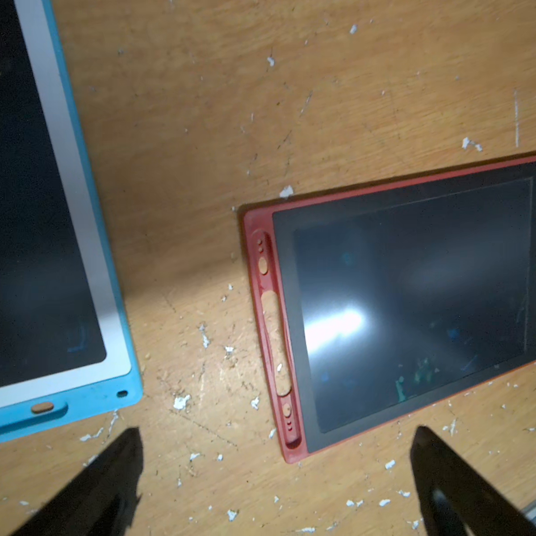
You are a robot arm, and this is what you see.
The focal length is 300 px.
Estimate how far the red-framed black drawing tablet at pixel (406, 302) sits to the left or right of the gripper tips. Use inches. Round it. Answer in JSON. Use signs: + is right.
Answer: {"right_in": 3}
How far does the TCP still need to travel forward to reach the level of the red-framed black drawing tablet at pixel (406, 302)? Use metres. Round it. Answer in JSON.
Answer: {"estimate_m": 0.10}
